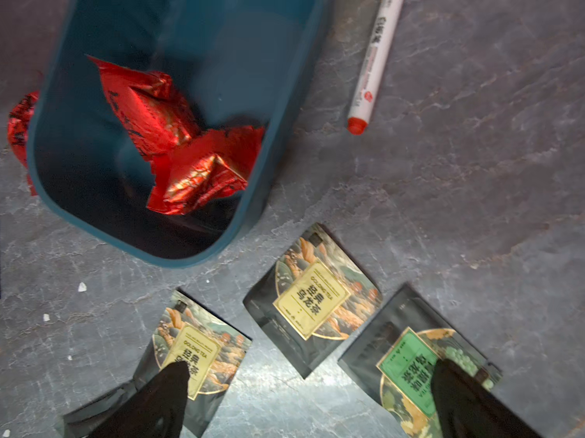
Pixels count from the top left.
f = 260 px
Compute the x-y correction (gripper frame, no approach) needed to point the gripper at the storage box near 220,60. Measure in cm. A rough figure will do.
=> Go 8 cm to the left and 11 cm up.
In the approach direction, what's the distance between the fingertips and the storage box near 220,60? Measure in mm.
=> Around 199 mm to go.
